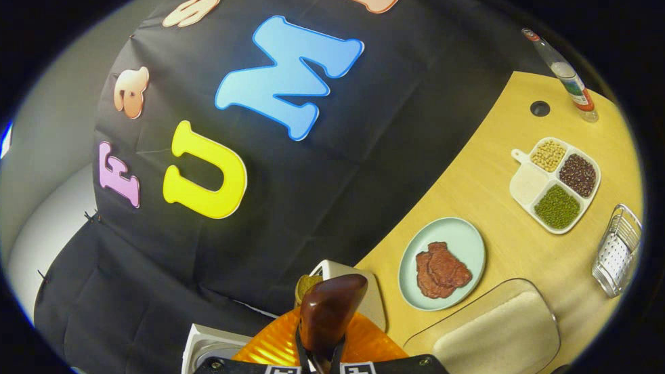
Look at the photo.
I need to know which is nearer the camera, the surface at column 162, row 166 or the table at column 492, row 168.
Comparing how far the surface at column 162, row 166 and the table at column 492, row 168 are from the camera, the nearer is the table at column 492, row 168.
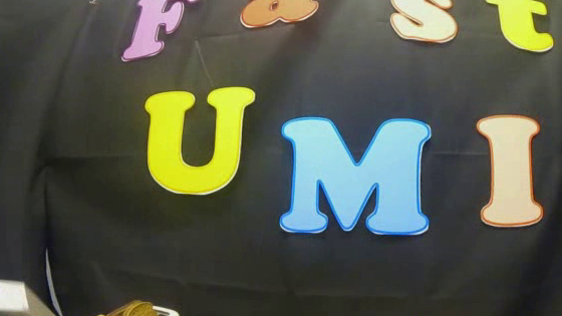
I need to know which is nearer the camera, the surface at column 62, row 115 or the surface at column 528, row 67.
Comparing how far the surface at column 62, row 115 and the surface at column 528, row 67 are from the camera, the nearer is the surface at column 528, row 67.
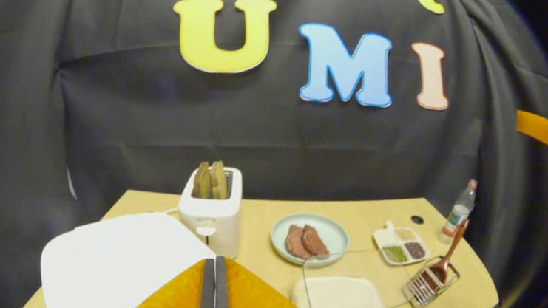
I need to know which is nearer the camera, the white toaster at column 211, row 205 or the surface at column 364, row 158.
Comparing how far the white toaster at column 211, row 205 and the surface at column 364, row 158 are from the camera, the nearer is the white toaster at column 211, row 205.
